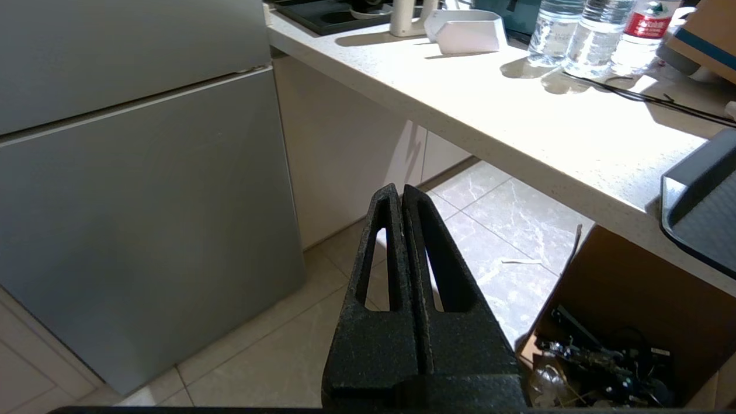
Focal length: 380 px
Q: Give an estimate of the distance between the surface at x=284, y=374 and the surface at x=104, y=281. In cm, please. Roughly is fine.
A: 55
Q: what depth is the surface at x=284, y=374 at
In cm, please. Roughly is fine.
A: 111
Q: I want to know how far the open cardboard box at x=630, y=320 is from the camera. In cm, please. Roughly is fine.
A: 111
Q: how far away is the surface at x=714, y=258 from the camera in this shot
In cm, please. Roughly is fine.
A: 33
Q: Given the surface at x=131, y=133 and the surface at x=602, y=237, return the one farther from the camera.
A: surface at x=602, y=237
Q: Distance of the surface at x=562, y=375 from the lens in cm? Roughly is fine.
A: 106
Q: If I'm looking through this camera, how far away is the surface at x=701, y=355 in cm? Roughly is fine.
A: 104
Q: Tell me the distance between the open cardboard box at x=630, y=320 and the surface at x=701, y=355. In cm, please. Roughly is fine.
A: 18
